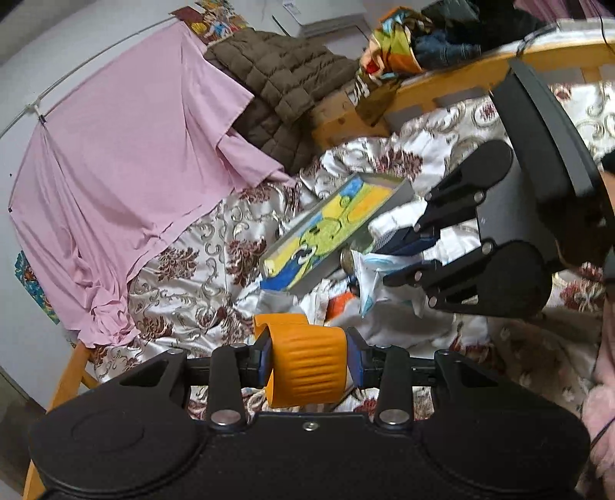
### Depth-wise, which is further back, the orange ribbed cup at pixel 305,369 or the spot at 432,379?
orange ribbed cup at pixel 305,369

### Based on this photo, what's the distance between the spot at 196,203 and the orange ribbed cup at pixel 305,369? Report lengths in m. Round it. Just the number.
1.12

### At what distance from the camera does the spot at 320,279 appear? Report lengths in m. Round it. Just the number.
0.53

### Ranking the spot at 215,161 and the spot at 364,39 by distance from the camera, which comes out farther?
spot at 364,39

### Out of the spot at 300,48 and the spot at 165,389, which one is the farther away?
spot at 300,48

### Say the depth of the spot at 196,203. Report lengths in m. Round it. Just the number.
1.10

